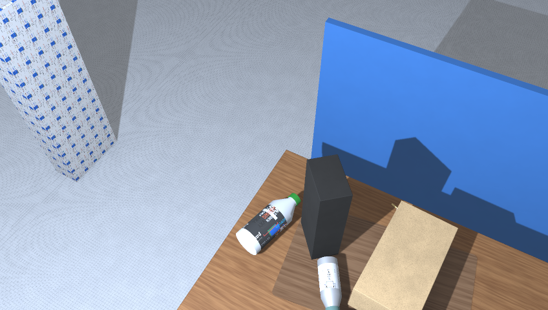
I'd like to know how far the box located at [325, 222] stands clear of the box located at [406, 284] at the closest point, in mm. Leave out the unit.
70

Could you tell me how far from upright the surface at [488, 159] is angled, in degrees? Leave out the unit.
0

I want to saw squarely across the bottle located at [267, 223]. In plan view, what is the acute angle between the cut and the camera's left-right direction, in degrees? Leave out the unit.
44

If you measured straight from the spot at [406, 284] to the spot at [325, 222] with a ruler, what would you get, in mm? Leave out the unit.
202

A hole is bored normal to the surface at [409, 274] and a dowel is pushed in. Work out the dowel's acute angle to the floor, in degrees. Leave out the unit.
90

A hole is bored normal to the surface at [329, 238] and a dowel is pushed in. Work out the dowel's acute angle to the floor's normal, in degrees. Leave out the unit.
90

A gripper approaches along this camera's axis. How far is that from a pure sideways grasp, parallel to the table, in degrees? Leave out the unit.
53

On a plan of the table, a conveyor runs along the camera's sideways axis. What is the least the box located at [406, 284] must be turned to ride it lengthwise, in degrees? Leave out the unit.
58

